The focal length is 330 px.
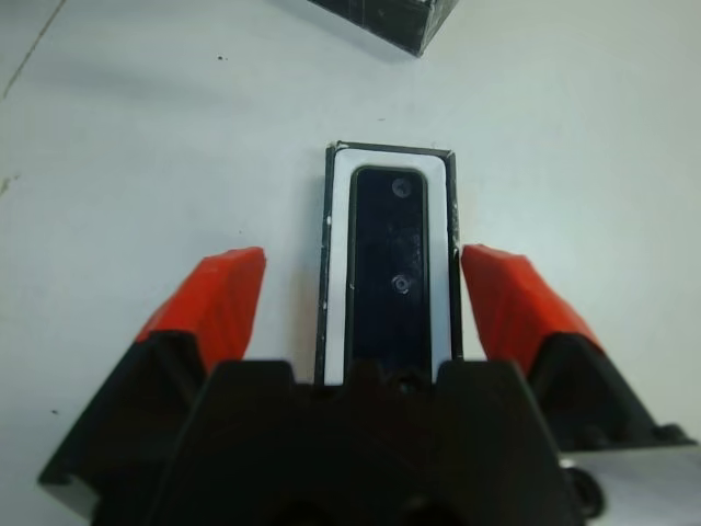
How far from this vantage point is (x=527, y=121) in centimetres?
15.2

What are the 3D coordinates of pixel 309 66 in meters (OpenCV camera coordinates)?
(-0.024, -0.100, 0.149)

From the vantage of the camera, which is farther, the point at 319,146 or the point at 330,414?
the point at 319,146

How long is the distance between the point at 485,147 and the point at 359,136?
0.187 ft

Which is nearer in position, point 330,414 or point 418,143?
point 330,414

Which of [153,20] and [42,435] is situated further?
[153,20]

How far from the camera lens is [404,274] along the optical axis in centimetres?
11.3

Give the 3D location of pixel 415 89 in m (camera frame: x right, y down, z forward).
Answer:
(0.025, -0.090, 0.151)

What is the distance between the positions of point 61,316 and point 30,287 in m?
0.018

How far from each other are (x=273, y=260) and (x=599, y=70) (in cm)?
18.6

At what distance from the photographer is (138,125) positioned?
0.452 ft

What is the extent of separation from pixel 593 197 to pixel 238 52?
17.4cm

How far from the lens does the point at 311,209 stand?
0.136 m

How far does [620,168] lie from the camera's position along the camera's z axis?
15.1 centimetres

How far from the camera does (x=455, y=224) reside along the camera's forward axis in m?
0.118

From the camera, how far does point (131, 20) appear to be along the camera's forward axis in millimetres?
148

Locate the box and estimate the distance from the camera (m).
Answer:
(332, 258), 0.113 m

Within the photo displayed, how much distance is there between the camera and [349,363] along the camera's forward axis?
0.107 m
